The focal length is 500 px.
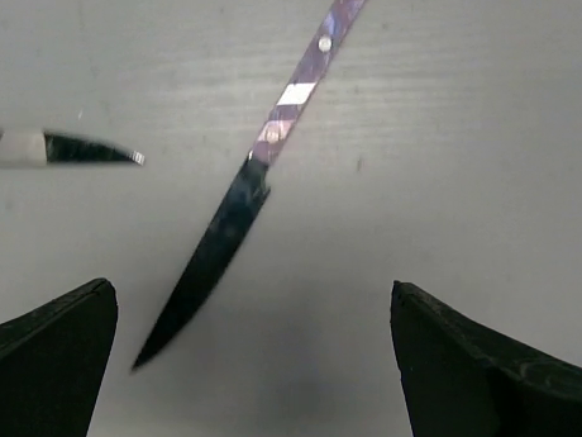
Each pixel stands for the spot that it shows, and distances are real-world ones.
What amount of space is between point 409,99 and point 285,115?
57 mm

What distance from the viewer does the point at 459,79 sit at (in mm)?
230

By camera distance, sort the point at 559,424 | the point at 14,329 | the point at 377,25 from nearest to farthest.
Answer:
the point at 559,424, the point at 14,329, the point at 377,25

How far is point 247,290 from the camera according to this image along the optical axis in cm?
23.6

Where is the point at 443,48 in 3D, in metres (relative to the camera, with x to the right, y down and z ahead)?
(0.068, -0.076, 0.229)

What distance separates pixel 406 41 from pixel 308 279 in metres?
0.117

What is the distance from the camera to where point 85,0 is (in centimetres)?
22.3

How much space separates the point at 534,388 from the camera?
0.070 m

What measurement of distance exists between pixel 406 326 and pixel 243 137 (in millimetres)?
130

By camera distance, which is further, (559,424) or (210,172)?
(210,172)

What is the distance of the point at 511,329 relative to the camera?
0.240 meters

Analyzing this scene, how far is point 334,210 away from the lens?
234 millimetres

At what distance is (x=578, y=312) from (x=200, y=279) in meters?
0.182

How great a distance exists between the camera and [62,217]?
0.231m

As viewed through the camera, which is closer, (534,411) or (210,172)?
(534,411)

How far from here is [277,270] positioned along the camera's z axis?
0.772ft

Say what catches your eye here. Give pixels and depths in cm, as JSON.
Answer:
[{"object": "pink-purple patterned handle", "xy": [304, 94], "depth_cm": 22.9}]

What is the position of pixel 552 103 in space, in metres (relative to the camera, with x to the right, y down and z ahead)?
(0.119, -0.052, 0.232)
